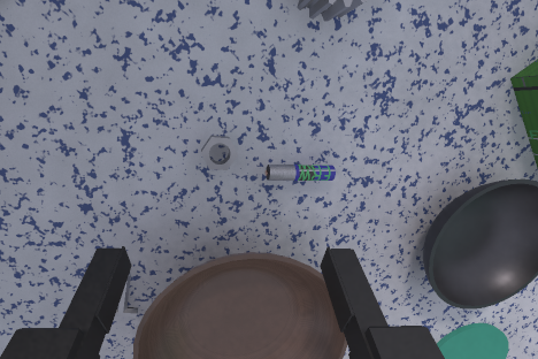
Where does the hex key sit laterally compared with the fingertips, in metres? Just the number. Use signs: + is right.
-0.074
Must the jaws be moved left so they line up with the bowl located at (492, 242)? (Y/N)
N
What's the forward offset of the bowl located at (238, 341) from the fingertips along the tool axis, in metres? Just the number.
0.005
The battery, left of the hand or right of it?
right
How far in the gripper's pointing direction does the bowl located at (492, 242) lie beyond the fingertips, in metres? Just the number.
0.053
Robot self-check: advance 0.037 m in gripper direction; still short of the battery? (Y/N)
Y
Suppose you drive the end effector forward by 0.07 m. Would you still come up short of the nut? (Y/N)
N
